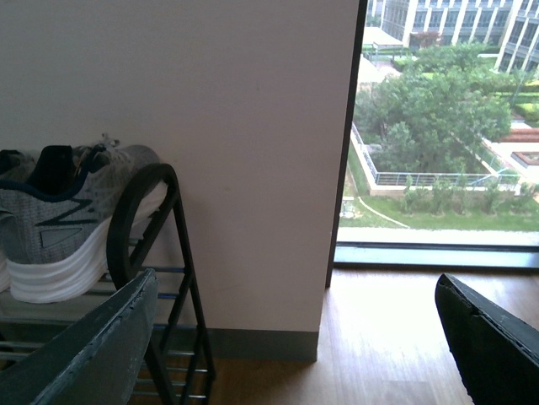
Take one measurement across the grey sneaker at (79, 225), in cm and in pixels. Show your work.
Actual size ≈ 14.8 cm
Edges: (79, 148), (79, 294)
Size in pixels = 294 - 148 = 146 px
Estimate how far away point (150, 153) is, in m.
0.469
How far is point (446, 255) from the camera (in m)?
1.088
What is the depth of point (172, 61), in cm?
43.8
